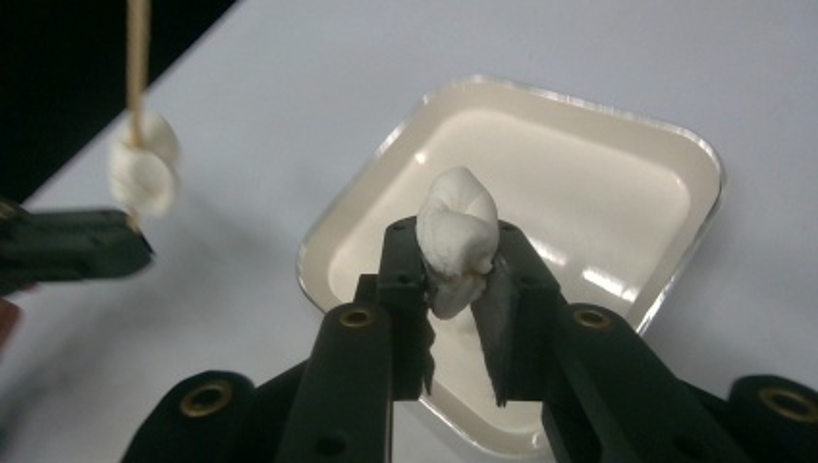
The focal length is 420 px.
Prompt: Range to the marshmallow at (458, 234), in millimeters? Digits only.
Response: 89

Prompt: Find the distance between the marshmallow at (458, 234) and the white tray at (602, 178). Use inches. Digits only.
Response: 5.2

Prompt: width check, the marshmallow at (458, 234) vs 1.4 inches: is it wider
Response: no

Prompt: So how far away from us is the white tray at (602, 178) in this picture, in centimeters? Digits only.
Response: 19.3

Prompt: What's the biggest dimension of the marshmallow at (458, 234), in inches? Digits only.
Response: 1.3

